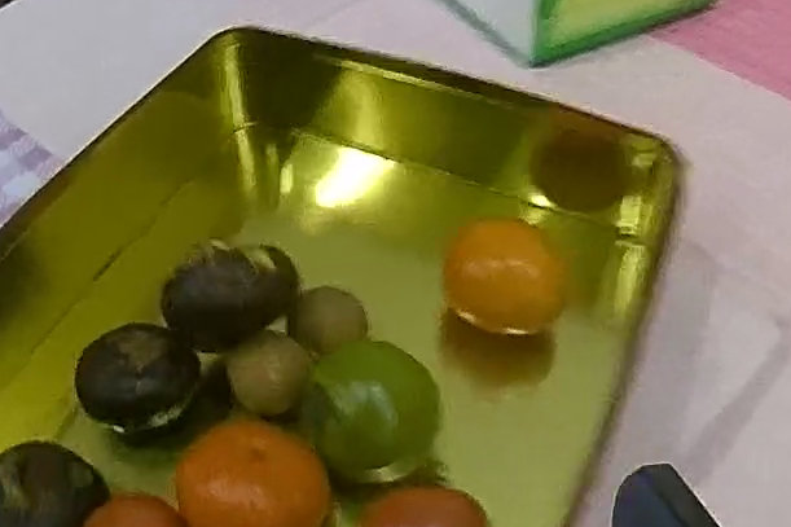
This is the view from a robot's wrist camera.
Operator: Which direction, right or left, would a camera pan that heads toward the tray seen at (95, 171)?
Robot: Left.
Operator: As a diptych made by cutting this image in two, which panel shows the dark fruit seen at (231, 290), left or right?
Robot: Left.
